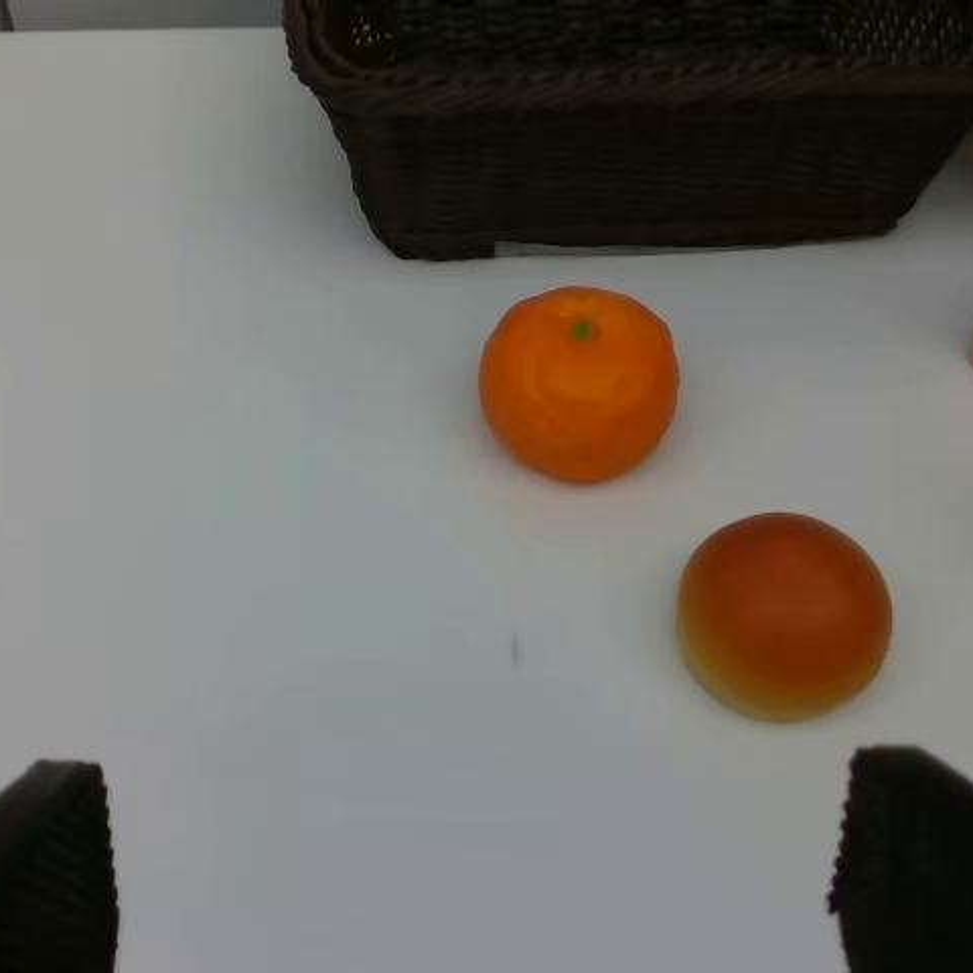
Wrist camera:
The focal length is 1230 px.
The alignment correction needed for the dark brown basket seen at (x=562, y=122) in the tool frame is 0.042m to the right and 0.025m up.
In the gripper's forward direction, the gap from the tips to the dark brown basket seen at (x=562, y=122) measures 0.355m.
